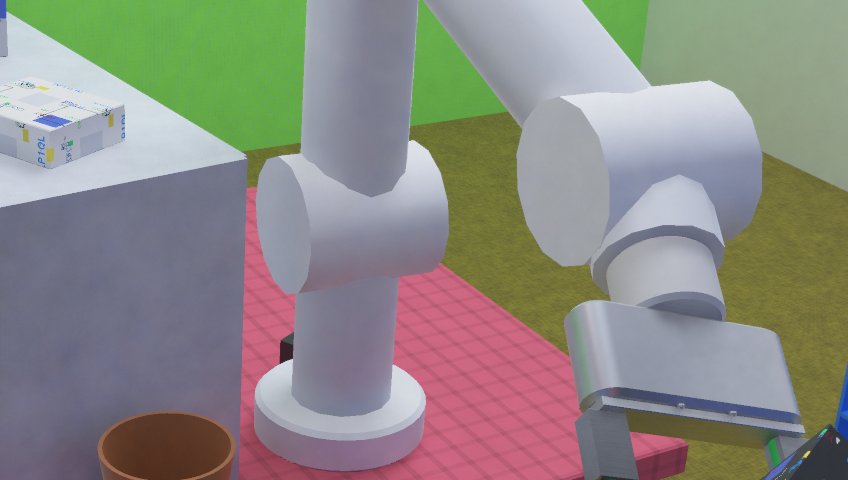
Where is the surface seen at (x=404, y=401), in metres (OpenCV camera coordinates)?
(-0.015, 0.128, 1.222)

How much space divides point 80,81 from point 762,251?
9.005 feet

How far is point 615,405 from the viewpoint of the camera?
82.3 centimetres

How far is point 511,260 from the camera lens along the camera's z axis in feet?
11.65

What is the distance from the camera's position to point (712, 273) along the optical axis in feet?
2.92

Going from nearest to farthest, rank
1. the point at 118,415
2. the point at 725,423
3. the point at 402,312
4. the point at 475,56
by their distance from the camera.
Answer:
1. the point at 725,423
2. the point at 475,56
3. the point at 118,415
4. the point at 402,312

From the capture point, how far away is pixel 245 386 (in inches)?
51.02

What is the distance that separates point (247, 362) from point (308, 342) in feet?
0.56

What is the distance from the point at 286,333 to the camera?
1388 mm

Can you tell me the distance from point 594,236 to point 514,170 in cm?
317.6

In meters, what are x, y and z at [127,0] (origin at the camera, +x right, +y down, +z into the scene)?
(-0.715, -0.577, 3.718)

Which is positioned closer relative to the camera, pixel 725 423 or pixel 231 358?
pixel 725 423

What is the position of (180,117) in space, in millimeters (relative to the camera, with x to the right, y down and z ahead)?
(-178, -89, 1126)

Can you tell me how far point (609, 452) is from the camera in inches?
31.81

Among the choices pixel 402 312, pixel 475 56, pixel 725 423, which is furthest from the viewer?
pixel 402 312

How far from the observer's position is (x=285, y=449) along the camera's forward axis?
1.19 metres

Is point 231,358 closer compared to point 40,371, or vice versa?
point 40,371

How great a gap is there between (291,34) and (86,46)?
0.56 m

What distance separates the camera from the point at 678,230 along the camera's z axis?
35.11 inches

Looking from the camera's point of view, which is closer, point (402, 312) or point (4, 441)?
point (4, 441)

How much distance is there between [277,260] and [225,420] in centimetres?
12.6

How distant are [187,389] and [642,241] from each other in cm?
37.5

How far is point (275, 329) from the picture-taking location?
4.573 feet
